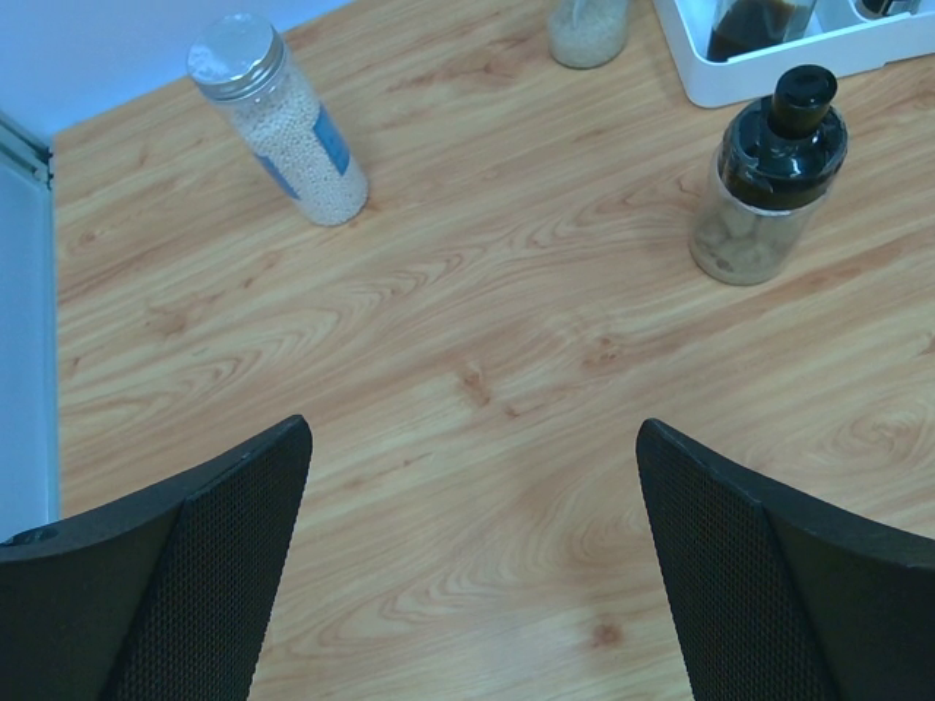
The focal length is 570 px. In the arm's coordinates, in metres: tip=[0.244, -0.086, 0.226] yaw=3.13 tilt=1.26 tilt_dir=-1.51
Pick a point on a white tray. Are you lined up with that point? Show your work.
White tray: at (845, 43)
Going straight down, the gripper lands at: (554, 523)
Error right in the picture ≈ 0.212 m
Error up in the picture ≈ 0.304 m
Picture right, in the arm's axes = (cos(yaw), sin(yaw)) = (cos(3.13), sin(3.13)) = (-1.000, 0.012)
Picture up, in the arm's axes = (-sin(yaw), cos(yaw)) = (-0.012, -1.000)
Move = error right × picture right + error up × picture up = 0.212 × (-1.000, 0.012) + 0.304 × (-0.012, -1.000) = (-0.216, -0.301) m
Goal = tip + move = (0.244, -0.086) + (-0.216, -0.301) = (0.028, -0.387) m
Length of the move = √((-0.216)² + (-0.301)²) = 0.370 m
Lined up (within 0.02 m)? 0.370 ≥ 0.02, so no
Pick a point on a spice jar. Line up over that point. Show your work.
Spice jar: at (241, 66)
Going straight down, the gripper lands at: (554, 523)
Error right in the picture ≈ -0.156 m
Error up in the picture ≈ 0.240 m
Picture right, in the arm's axes = (cos(yaw), sin(yaw)) = (cos(3.13), sin(3.13)) = (-1.000, 0.012)
Picture up, in the arm's axes = (-sin(yaw), cos(yaw)) = (-0.012, -1.000)
Move = error right × picture right + error up × picture up = -0.156 × (-1.000, 0.012) + 0.240 × (-0.012, -1.000) = (0.153, -0.242) m
Goal = tip + move = (0.244, -0.086) + (0.153, -0.242) = (0.397, -0.328) m
Length of the move = √(0.153² + (-0.242)²) = 0.286 m
Lined up already (within 0.02 m)? 0.286 ≥ 0.02, so no
